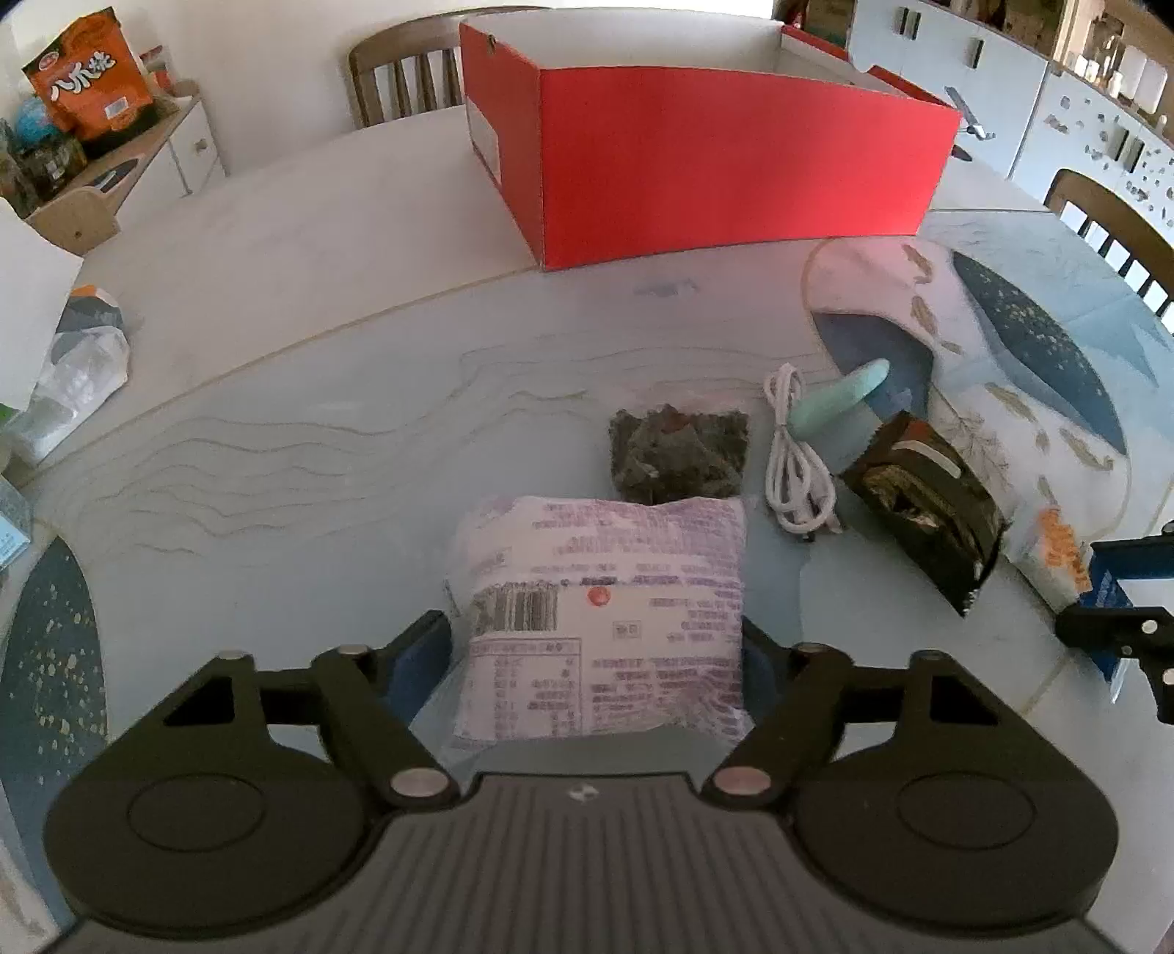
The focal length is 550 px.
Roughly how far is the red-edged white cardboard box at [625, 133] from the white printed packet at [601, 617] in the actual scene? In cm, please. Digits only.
20.3
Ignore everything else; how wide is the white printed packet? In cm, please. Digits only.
6.6
